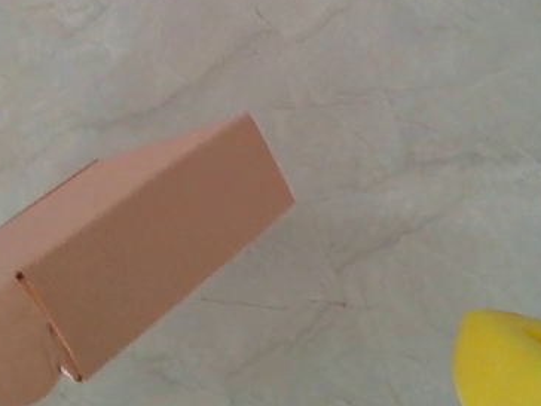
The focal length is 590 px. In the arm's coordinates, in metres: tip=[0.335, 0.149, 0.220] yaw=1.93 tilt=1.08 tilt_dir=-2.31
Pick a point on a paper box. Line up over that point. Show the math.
Paper box: pixel (125, 243)
Going straight down, the gripper lands at: (538, 376)
Offset right in the image ≈ -0.071 m
Offset up in the image ≈ 0.037 m
Image right, in the arm's axes = (cos(yaw), sin(yaw)) = (cos(1.93), sin(1.93)) = (-0.352, 0.936)
Image up, in the arm's axes = (-sin(yaw), cos(yaw)) = (-0.936, -0.352)
Move = offset right × image right + offset up × image up = -0.071 × (-0.352, 0.936) + 0.037 × (-0.936, -0.352) = (-0.010, -0.079) m
Goal = tip + move = (0.335, 0.149) + (-0.010, -0.079) = (0.325, 0.070) m
Length of the move = √((-0.010)² + (-0.079)²) = 0.080 m
Lined up before moving (within 0.02 m)? 0.080 ≥ 0.02, so no
